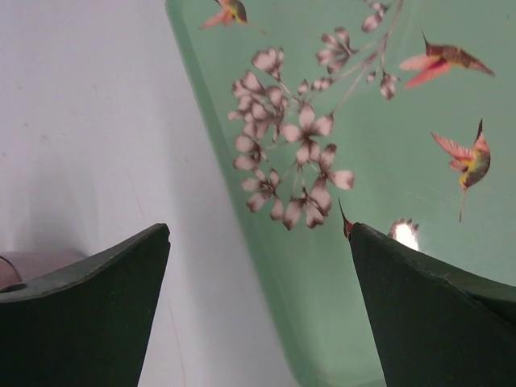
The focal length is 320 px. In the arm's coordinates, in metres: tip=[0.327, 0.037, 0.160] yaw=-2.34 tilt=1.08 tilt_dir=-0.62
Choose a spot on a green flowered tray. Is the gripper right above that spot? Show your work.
Green flowered tray: at (330, 278)
Going straight down, the gripper lands at: (303, 240)
Offset right in the image ~ 0.023 m
Offset up in the image ~ -0.034 m
Image right, in the arm's axes = (cos(yaw), sin(yaw)) = (cos(-2.34), sin(-2.34)) = (-0.696, -0.718)
Image up, in the arm's axes = (-sin(yaw), cos(yaw)) = (0.718, -0.696)
Move = offset right * image right + offset up * image up = 0.023 * (-0.696, -0.718) + (-0.034) * (0.718, -0.696) = (-0.040, 0.007) m
New position = tip + move = (0.327, 0.037) + (-0.040, 0.007) = (0.287, 0.044) m
Distance to move = sqrt((-0.040)**2 + 0.007**2) = 0.041 m
Lined up (within 0.02 m)? 0.041 >= 0.02, so no
